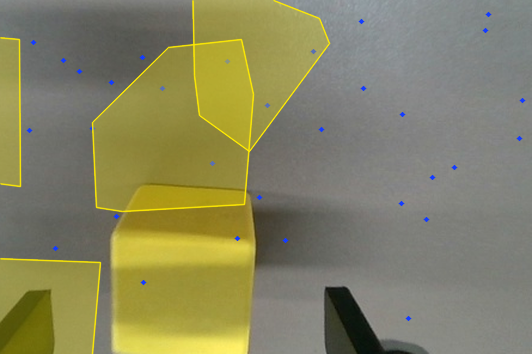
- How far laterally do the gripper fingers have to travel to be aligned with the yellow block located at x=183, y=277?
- 0.2 centimetres to the left
